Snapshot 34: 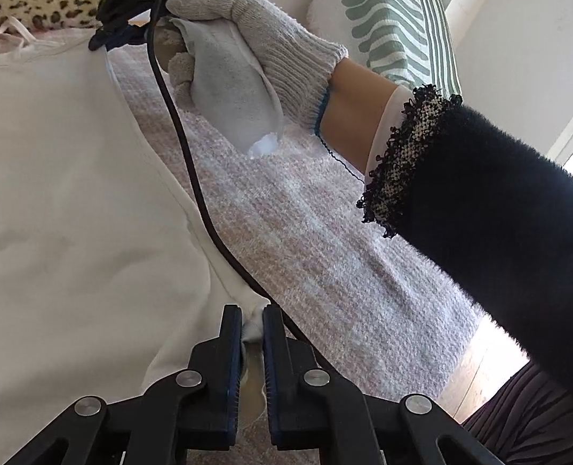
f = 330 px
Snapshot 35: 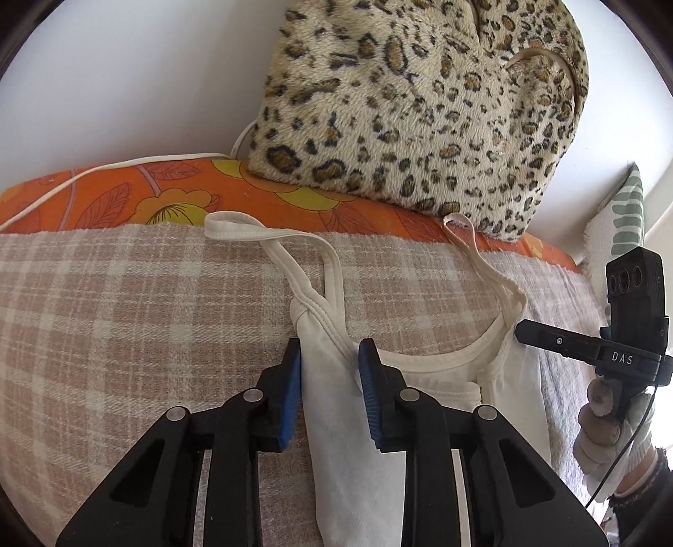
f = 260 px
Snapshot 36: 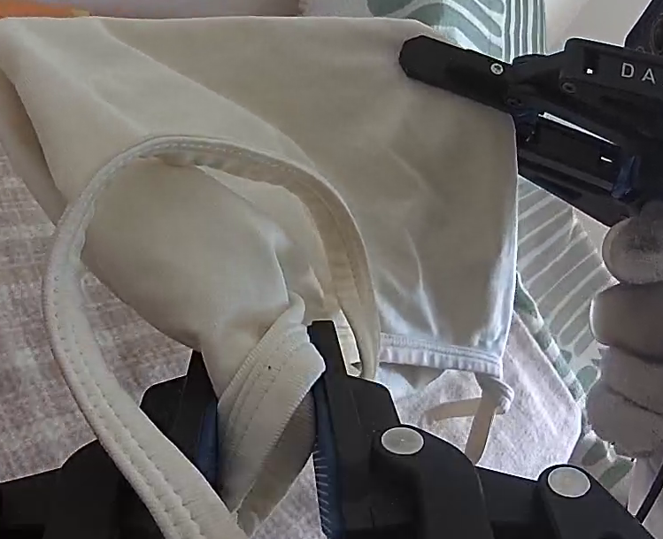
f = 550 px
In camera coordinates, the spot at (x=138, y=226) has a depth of 4 in.
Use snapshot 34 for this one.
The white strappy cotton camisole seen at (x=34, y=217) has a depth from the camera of 5 in.
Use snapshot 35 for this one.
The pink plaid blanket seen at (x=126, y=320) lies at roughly 4 in from the camera.
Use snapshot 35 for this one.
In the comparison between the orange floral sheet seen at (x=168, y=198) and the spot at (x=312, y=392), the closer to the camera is the spot at (x=312, y=392).
